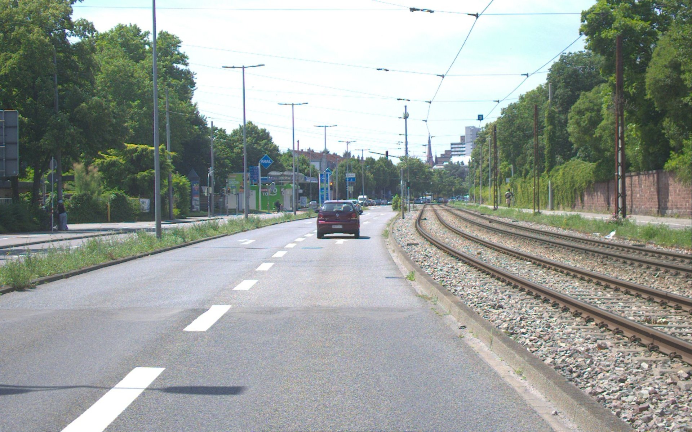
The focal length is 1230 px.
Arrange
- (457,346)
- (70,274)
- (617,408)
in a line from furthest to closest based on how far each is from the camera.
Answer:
1. (70,274)
2. (457,346)
3. (617,408)

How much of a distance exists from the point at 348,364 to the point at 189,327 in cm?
380

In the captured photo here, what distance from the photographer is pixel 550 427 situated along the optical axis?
27.1ft

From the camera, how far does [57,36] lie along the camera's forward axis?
70.1 meters

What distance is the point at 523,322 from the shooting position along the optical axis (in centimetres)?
1373

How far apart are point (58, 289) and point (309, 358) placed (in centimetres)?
1031

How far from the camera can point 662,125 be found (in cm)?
6340

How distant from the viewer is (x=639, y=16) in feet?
198

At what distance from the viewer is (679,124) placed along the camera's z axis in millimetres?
56874

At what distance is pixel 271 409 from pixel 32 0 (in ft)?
232

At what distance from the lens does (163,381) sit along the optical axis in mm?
10434

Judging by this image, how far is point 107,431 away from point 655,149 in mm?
57432

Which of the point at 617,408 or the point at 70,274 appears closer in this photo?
the point at 617,408

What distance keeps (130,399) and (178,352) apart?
273cm

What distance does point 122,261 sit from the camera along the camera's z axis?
28.6 metres

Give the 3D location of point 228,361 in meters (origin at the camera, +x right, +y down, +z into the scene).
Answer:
(-1.11, 1.43, 11.84)

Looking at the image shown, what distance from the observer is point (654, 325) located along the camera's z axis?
13.7 m

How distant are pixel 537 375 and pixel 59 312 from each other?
8820mm

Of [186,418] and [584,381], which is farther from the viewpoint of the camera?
[584,381]

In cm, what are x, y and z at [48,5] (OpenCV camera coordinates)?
(-1705, -1187, 7140)

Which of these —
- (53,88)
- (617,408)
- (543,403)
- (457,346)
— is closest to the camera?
(617,408)

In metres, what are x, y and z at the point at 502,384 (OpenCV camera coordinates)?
(1.31, 1.42, 10.20)

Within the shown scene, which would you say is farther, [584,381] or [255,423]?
[584,381]
